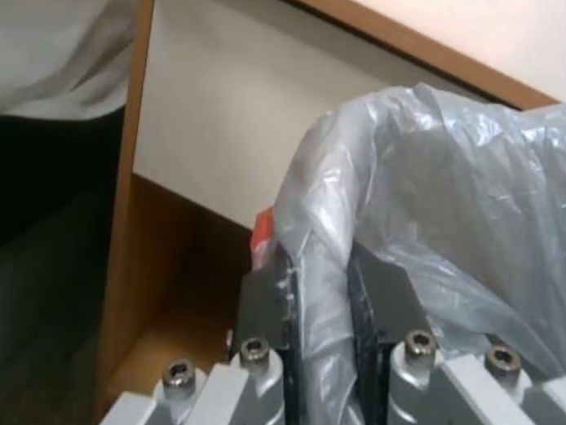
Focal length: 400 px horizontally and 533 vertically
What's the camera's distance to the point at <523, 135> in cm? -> 17.1 cm.
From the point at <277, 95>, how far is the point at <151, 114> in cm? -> 11.5 cm.
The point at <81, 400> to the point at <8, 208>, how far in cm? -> 21.9 cm.
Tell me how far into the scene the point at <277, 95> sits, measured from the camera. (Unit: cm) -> 33.4 cm.
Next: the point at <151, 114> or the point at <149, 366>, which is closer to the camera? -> The point at <151, 114>.
